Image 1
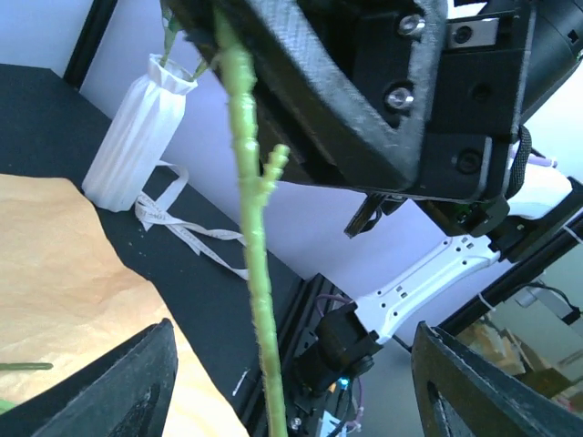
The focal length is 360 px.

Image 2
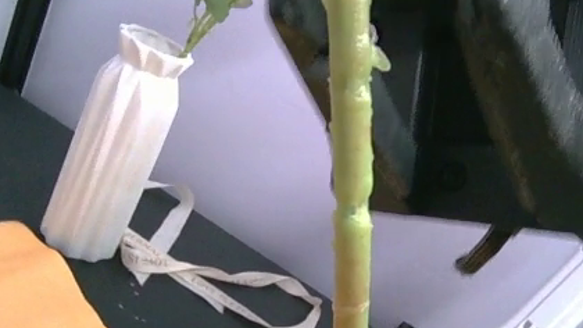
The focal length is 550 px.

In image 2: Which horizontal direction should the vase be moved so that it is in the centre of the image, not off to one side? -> right
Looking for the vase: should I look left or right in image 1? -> left
